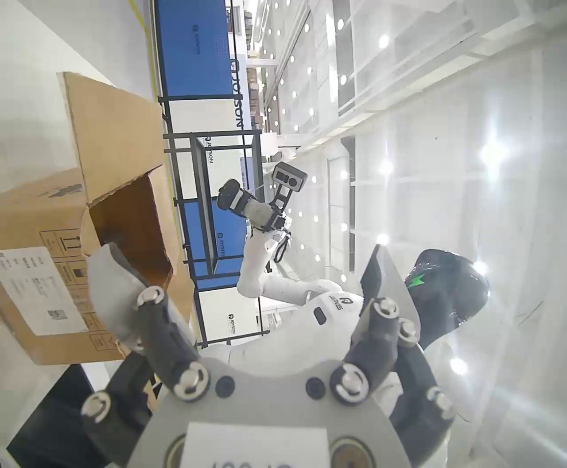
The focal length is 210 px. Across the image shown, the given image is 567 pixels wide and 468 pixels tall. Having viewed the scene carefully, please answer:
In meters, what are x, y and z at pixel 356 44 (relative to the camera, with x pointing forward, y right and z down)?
(3.988, 1.709, -3.837)

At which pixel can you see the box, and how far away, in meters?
(40, 213), 0.199 meters

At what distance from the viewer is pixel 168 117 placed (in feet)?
9.252

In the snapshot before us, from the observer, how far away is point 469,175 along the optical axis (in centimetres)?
342.6

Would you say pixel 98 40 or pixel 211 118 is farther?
pixel 211 118

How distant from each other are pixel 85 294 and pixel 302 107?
701.5 cm

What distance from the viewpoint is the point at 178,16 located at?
8.263 feet

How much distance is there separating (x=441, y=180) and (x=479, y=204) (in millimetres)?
728

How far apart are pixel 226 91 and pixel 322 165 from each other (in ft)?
11.997

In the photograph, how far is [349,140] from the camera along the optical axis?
5149 millimetres

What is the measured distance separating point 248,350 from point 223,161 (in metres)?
2.943

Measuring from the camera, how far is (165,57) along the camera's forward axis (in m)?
2.619

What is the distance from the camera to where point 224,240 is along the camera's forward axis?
3370 millimetres

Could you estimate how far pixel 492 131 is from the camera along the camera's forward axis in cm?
309.0

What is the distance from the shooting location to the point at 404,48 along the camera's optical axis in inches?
134.34

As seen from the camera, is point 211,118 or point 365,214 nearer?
point 211,118

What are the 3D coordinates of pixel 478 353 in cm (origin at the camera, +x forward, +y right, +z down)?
(353.7, 376.7, 209.6)

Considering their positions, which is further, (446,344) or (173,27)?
(446,344)
